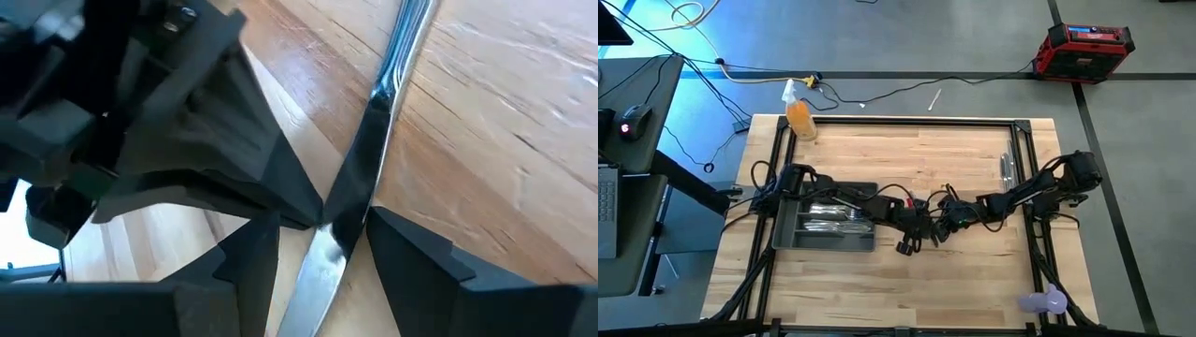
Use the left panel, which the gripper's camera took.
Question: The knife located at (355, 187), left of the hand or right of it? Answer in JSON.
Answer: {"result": "right"}

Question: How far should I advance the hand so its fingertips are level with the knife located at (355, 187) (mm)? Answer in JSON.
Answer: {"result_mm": 11}

